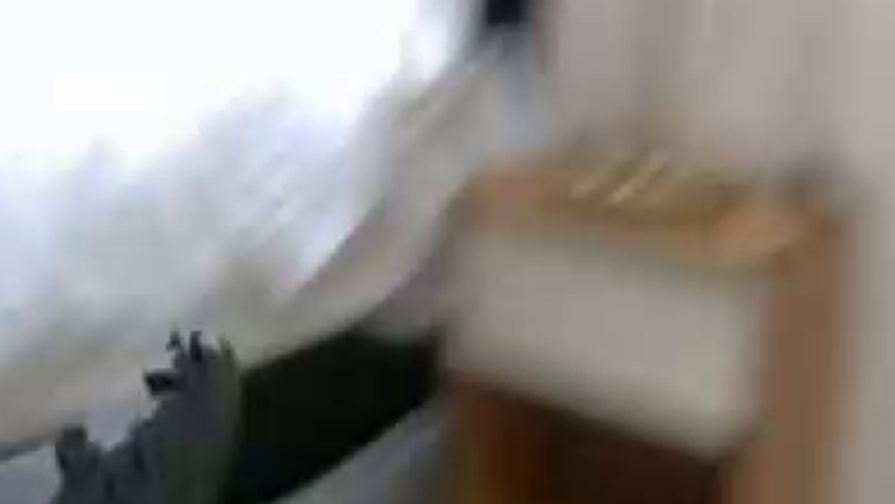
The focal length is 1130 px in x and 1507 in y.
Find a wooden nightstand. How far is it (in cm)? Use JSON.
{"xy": [643, 367], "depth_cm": 126.1}
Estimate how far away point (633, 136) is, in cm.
160.3
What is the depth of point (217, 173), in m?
1.036
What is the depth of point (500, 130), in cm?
154.3
